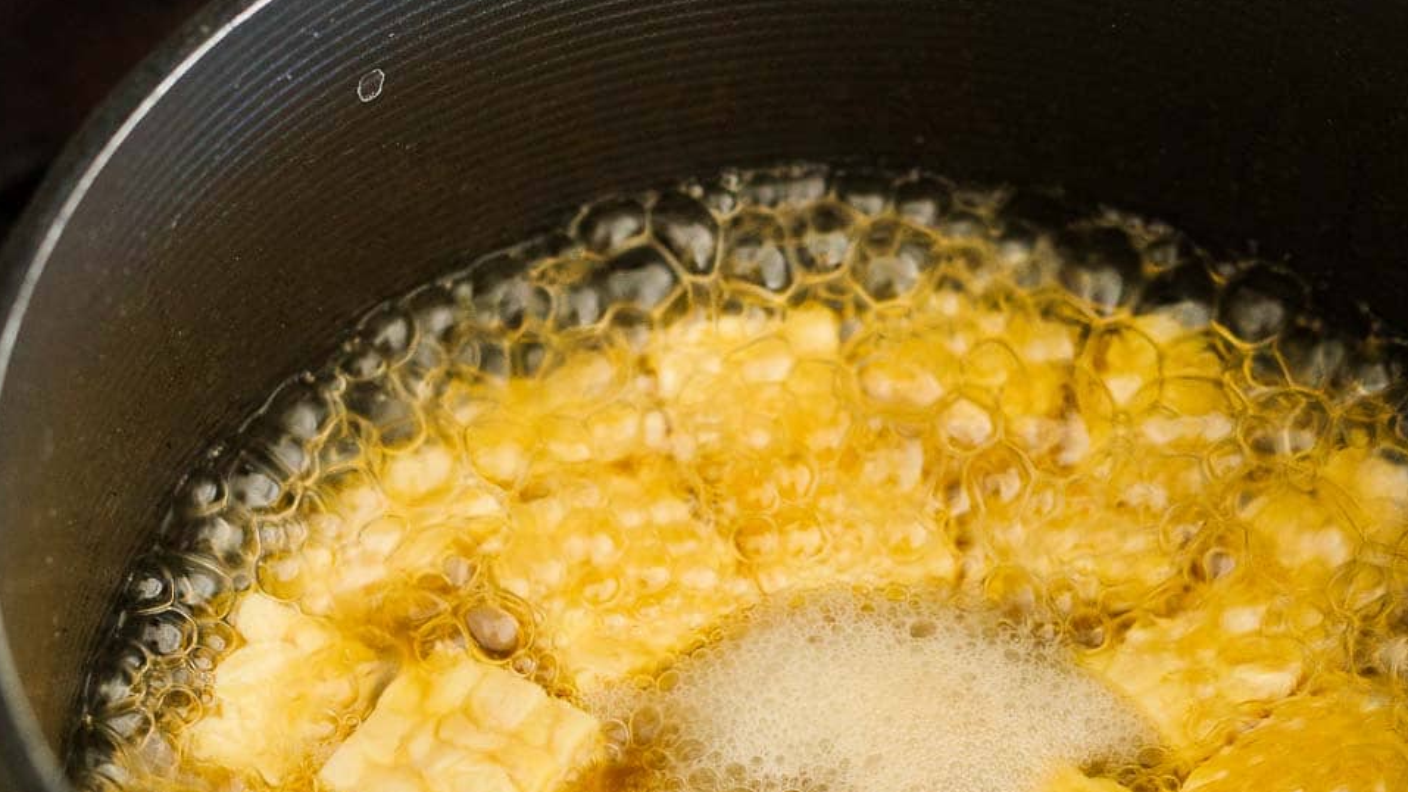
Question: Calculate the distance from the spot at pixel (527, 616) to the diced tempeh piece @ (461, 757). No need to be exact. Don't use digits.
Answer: Twenty-eight millimetres

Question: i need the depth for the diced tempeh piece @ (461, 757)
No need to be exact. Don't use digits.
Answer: Four hundred eleven millimetres

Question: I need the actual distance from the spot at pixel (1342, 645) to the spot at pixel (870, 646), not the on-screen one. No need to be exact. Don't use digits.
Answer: Fifty-two millimetres

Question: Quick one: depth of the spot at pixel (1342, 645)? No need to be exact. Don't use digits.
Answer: Four hundred thirty millimetres

